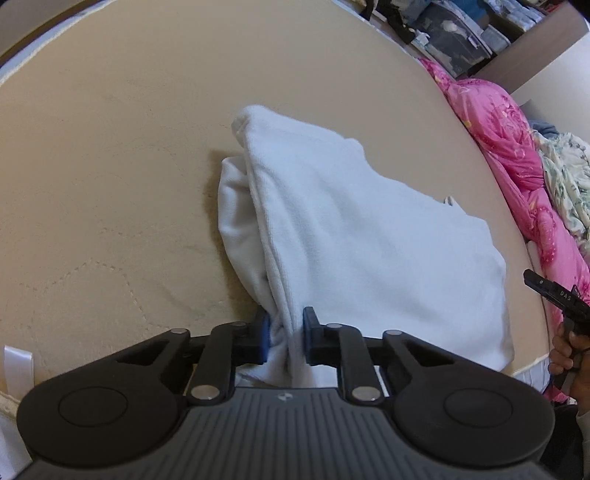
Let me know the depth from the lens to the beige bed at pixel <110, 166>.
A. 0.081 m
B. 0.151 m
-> B. 0.151 m
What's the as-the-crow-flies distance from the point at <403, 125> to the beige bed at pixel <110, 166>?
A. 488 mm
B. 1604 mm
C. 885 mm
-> A. 488 mm
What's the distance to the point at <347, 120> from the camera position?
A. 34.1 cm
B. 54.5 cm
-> A. 34.1 cm
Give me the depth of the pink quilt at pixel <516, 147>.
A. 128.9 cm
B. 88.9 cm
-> B. 88.9 cm
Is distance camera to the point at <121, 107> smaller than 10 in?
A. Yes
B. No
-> A. Yes
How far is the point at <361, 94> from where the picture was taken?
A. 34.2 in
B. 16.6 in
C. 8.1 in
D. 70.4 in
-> B. 16.6 in
